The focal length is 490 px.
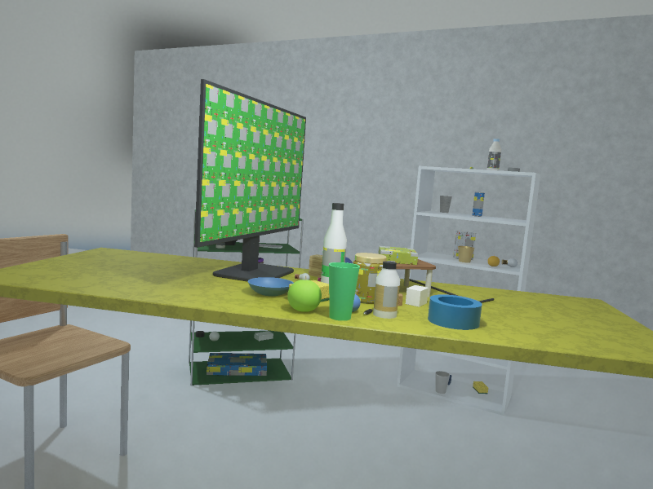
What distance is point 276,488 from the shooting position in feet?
6.033

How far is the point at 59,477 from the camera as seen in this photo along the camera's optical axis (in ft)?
5.943

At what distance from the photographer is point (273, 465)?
6.498 feet

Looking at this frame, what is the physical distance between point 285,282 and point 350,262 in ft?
1.017

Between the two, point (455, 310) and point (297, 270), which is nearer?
point (455, 310)

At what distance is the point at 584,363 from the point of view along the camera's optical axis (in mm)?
930

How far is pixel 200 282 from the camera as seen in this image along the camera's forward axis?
128.1 centimetres

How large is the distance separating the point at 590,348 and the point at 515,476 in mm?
1329

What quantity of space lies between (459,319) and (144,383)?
6.963ft

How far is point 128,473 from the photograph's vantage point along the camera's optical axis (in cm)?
186.5

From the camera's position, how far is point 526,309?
125.4cm

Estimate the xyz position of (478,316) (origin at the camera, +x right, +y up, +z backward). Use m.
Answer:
(0.324, -0.154, -1.047)

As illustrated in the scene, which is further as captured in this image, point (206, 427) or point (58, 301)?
point (206, 427)

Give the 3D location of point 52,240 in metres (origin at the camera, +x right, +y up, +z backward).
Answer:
(-1.114, 0.018, -2.000)

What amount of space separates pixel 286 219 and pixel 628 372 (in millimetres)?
1027

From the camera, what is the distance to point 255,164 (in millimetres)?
1356

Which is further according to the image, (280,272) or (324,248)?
(280,272)
